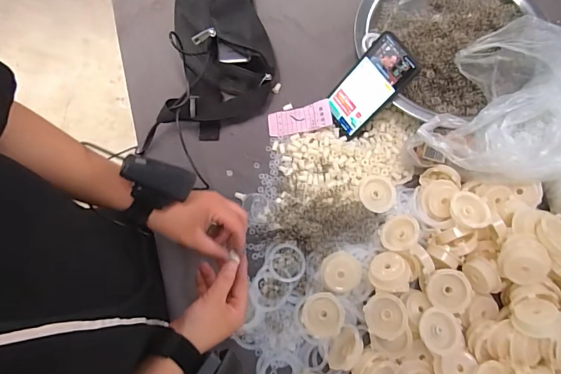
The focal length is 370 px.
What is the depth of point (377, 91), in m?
0.550
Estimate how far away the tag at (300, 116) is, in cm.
59.8
